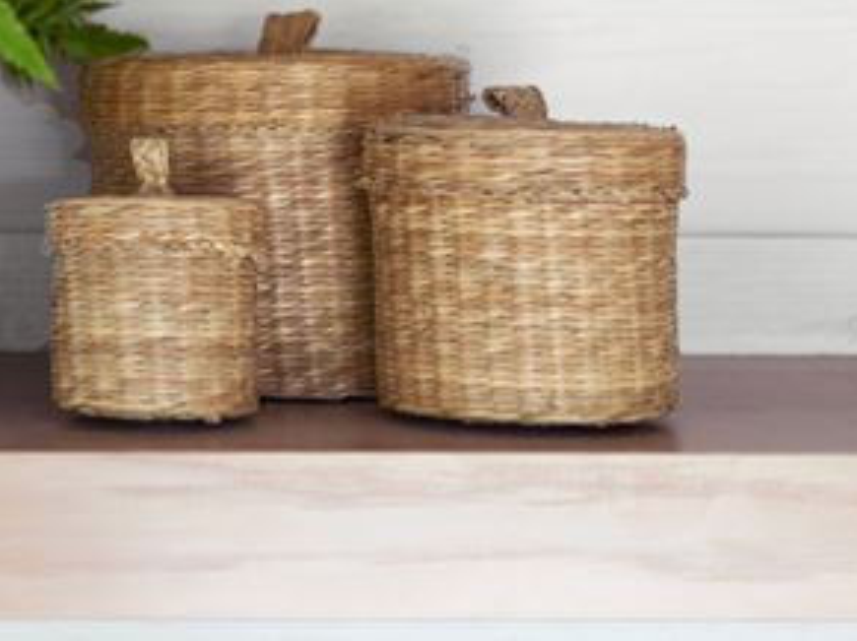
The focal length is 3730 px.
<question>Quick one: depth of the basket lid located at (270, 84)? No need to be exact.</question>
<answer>5 feet.</answer>
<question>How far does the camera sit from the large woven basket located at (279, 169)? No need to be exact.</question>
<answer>5 feet.</answer>
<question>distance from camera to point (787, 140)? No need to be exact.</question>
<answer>5 feet.</answer>
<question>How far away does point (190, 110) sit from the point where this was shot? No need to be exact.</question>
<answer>5 feet.</answer>
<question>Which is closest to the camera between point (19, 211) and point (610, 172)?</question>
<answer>Point (610, 172).</answer>
